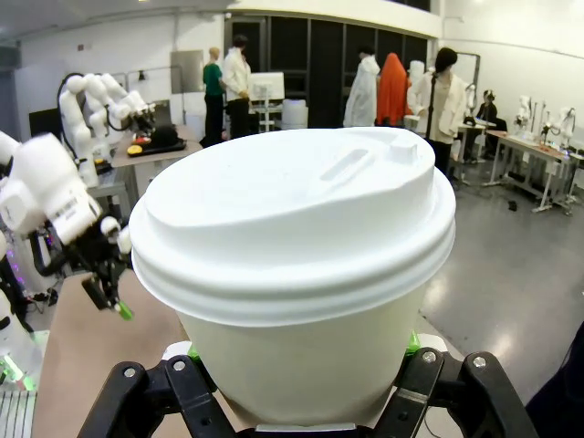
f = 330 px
Input: Tell me the distance between the spot at pixel (529, 73) and the spot at pixel (103, 340).
a) 713 cm
b) 1082 cm
c) 470 cm
d) 1643 cm
Output: a
Input: What depth does the camera see the spot at pixel (103, 340) at?
a) 63 cm
b) 40 cm
c) 26 cm
d) 99 cm
Output: a
Input: Depth to the spot at pixel (88, 265), please.
a) 47 cm
b) 25 cm
c) 14 cm
d) 86 cm
Output: a
